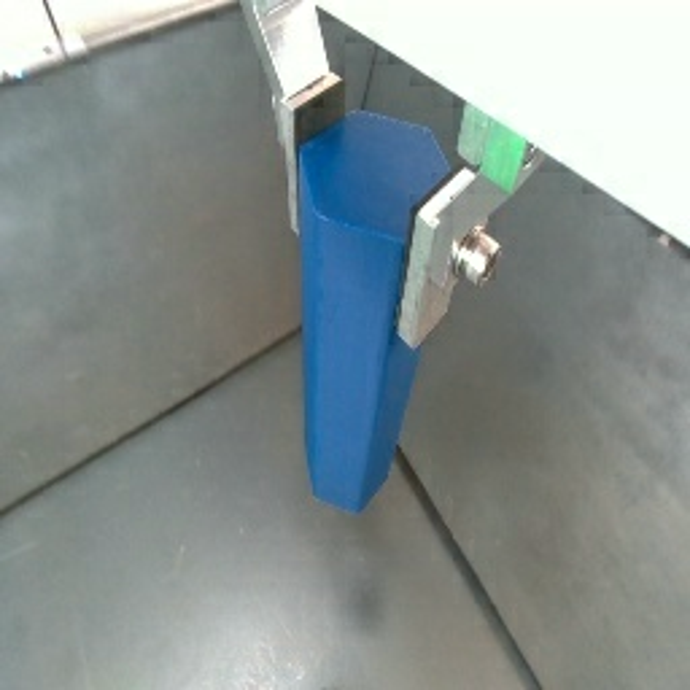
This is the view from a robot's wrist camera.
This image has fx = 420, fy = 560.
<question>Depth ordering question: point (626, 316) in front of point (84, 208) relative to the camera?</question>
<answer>yes</answer>
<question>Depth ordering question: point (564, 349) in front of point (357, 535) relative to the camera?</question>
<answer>yes</answer>
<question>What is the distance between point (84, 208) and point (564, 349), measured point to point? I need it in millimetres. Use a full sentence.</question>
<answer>In the real scene, point (84, 208) and point (564, 349) are separated by 352mm, point to point.</answer>
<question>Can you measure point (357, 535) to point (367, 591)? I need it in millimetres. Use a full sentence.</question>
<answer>The Euclidean distance from point (357, 535) to point (367, 591) measures 31mm.</answer>
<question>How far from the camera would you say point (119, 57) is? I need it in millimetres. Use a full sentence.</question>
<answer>The range from the camera to point (119, 57) is 315mm.</answer>
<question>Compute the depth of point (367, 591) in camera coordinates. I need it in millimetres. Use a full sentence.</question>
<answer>Point (367, 591) appears at a camera distance of 302mm.</answer>
